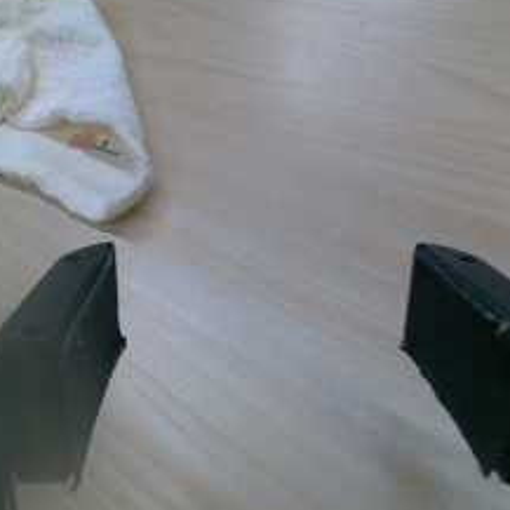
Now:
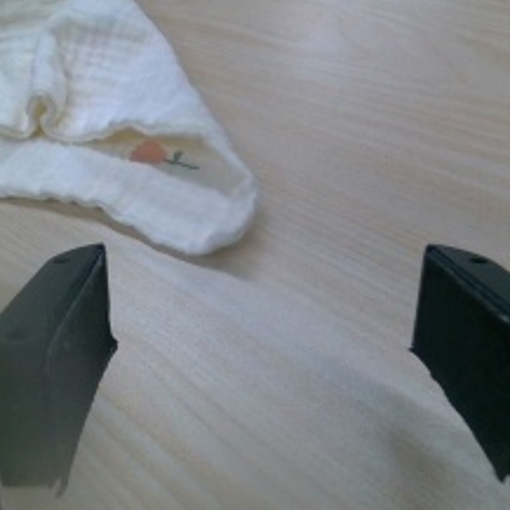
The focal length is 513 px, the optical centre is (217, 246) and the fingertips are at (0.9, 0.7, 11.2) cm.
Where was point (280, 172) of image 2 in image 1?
[257, 195]
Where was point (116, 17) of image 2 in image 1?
[77, 27]
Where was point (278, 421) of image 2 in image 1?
[255, 430]
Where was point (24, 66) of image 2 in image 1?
[0, 63]
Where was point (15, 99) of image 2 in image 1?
out of view
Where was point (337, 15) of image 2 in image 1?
[308, 46]
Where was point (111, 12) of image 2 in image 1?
[74, 23]
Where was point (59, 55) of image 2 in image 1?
[30, 58]
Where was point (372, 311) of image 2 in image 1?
[343, 322]
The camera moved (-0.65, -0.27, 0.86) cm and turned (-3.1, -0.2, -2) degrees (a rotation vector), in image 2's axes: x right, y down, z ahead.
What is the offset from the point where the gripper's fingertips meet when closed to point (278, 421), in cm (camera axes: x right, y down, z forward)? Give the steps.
Match in image 1: (255, 430)
Lens distortion: small
With the camera's turn undone = (255, 430) rotated by (3.1, 0.2, 2) degrees = (250, 400)
Parallax in x = 250 − 278 = -28 px
Pixels from centre = 250 − 217 = 33 px
Depth = (focal length × move right − pixels from centre × move ahead) ÷ parallax = (513 × (-0.65) − 33 × 0.86) ÷ (-28) = (-333.45 − 28.38) ÷ (-28) = -361.83 ÷ (-28) = 12.9 cm
Right of the camera = (x − centre x) × depth ÷ focal length = (278 − 217) × 12.9 ÷ 513 = 1.5 cm
Down from the camera = (y − centre y) × depth ÷ focal length = (421 − 246) × 12.9 ÷ 513 = 4.4 cm
Offset = (right, down, depth) − fingertips = (1.5, 4.4, 12.9) − (0.9, 0.7, 11.2) = (0.6, 3.7, 1.7) cm
Between the fingers? no
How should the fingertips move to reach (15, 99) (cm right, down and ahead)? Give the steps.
Match in image 1: out of view, so can't triangulate
Estimated depth ≈ 22.7 cm
Right of the camera = (x − centre x) × depth ÷ focal length = (15 − 217) × 22.7 ÷ 513 = -8.9 cm
Down from the camera = (y − centre y) × depth ÷ focal length = (99 − 246) × 22.7 ÷ 513 = -6.5 cm
Offset = (right, down, depth) − fingertips = (-8.9, -6.5, 22.7) − (0.9, 0.7, 11.2) = (-9.8, -7.2, 11.5) cm
Between the fingers? no
